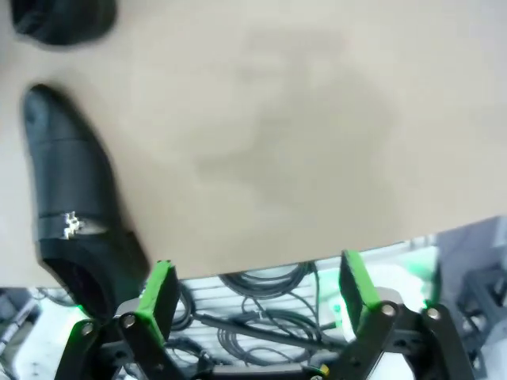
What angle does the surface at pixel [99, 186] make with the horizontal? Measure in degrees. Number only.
73
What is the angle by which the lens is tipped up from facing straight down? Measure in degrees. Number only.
26
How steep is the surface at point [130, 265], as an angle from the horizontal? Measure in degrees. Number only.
86
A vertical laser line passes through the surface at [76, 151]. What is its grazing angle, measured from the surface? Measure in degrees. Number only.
39
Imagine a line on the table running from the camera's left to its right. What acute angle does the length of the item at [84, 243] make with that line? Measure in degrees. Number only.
79
